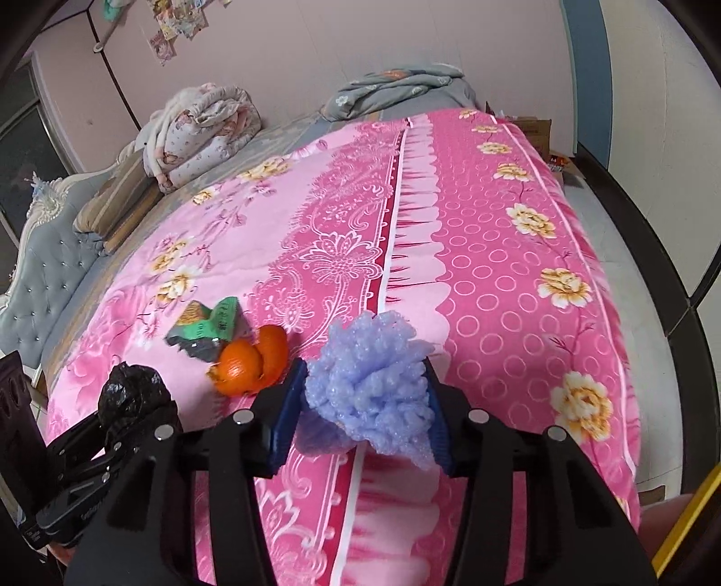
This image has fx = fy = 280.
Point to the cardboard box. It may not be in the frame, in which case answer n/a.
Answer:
536,130
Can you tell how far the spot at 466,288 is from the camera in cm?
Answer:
18.7cm.
